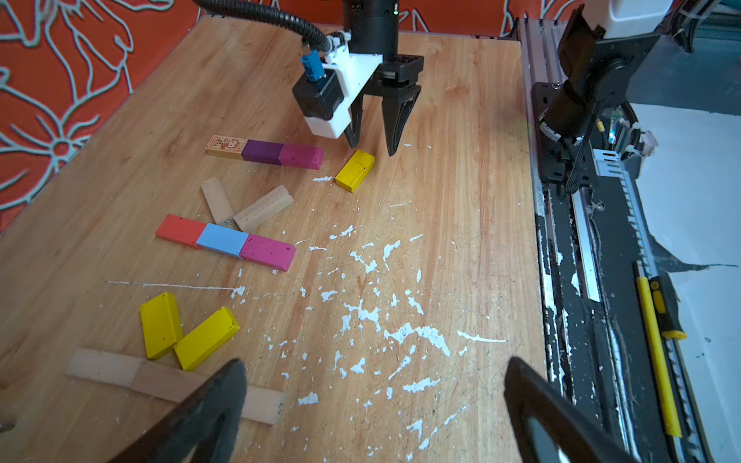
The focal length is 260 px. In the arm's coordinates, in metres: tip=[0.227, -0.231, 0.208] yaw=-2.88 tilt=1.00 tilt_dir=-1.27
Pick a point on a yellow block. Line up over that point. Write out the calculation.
Yellow block: pixel (161, 325)
Going straight down, the gripper lands at: (387, 379)
Gap right in the picture ≈ -0.243 m
Gap up in the picture ≈ 0.047 m
Picture right, in the arm's axes = (cos(yaw), sin(yaw)) = (cos(-2.88), sin(-2.88)) = (-0.966, -0.259)
Picture up, in the arm's axes = (-sin(yaw), cos(yaw)) = (0.259, -0.966)
Move = gap right · picture right + gap up · picture up = -0.243 · (-0.966, -0.259) + 0.047 · (0.259, -0.966) = (0.247, 0.018) m
New position = tip + move = (0.227, -0.231) + (0.247, 0.018) = (0.474, -0.213) m
Distance to move = √(0.247² + 0.018²) = 0.248 m
Already lined up (within 0.02 m)? 0.248 ≥ 0.02, so no
